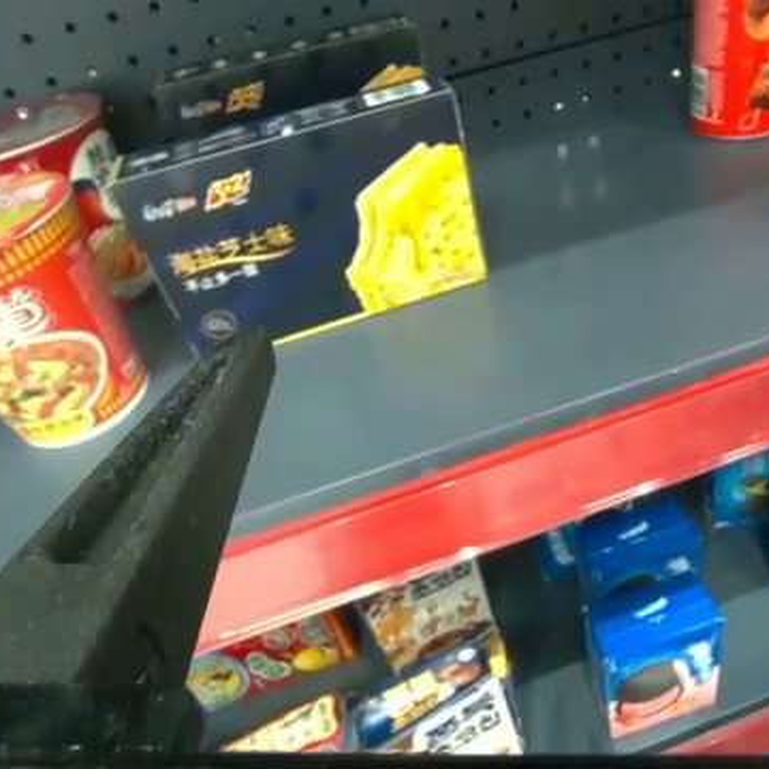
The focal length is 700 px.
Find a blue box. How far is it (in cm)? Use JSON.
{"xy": [656, 622], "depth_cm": 51.6}
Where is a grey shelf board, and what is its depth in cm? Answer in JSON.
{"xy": [682, 265], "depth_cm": 37.3}
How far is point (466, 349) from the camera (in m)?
0.346
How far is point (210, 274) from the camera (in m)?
0.334
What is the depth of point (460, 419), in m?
0.307
